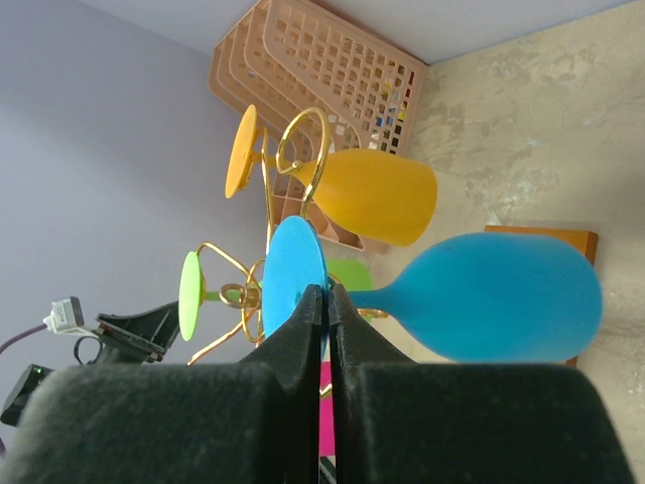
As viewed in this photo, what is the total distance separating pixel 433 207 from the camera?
13.62 inches

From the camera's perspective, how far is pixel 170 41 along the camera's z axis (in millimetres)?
787

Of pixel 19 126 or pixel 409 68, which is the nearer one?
pixel 409 68

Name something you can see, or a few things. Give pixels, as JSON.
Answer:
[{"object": "yellow glass", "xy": [372, 198]}, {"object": "blue wine glass", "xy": [494, 298]}]

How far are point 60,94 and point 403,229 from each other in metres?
0.717

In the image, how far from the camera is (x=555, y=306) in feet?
0.661

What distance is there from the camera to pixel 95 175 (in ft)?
2.504

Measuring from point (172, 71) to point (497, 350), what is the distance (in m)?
0.833

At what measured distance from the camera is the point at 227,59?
2.353ft

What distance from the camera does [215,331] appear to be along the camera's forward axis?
36.83 inches

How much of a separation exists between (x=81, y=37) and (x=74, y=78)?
0.241 ft

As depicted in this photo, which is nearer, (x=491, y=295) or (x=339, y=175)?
(x=491, y=295)

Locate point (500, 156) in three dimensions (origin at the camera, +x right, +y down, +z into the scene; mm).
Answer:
(216, -115, 498)

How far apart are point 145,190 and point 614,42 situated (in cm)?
79.2

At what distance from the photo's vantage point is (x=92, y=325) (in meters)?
0.803

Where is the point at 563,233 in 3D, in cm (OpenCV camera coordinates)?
(23.7, -1.4, 39.7)

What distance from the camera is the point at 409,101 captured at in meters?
0.637

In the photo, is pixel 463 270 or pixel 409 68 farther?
pixel 409 68
